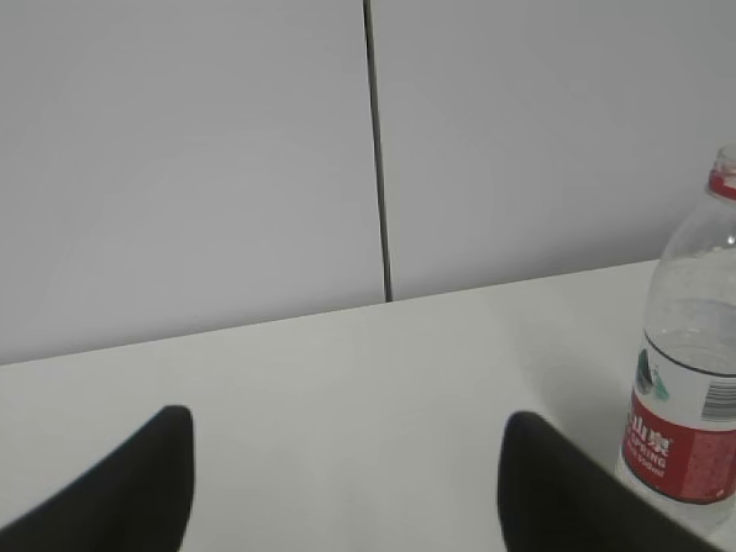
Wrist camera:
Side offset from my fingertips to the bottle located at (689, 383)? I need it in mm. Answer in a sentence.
The lateral move that lines the hand up with the bottle located at (689, 383) is 163 millimeters to the right.
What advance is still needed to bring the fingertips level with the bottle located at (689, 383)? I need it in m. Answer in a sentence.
The approach depth from the fingertips to the bottle located at (689, 383) is about 0.157 meters.
